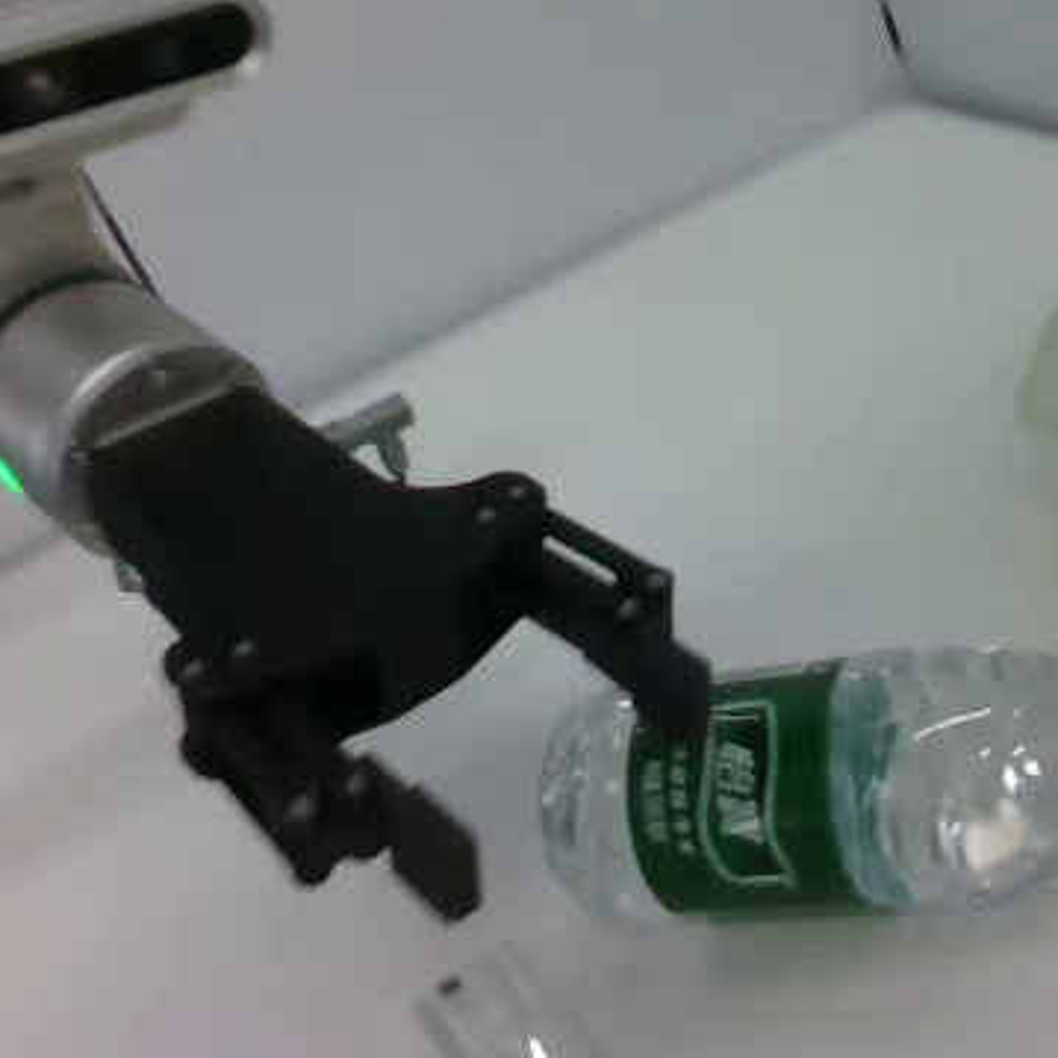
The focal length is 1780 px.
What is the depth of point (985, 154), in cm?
85.9
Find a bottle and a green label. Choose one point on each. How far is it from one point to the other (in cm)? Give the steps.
Bottle: at (885, 779), depth ≈ 41.1 cm
Green label: at (735, 829), depth ≈ 42.1 cm
Offset across the image ≈ 3.7 cm
Depth offset = 42.1 − 41.1 = 1.0 cm
Straight-line distance = √(offset across the image² + depth offset²) = √(3.7² + 1.0²) = 3.8 cm
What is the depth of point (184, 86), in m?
0.386
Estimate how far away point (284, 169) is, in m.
0.852
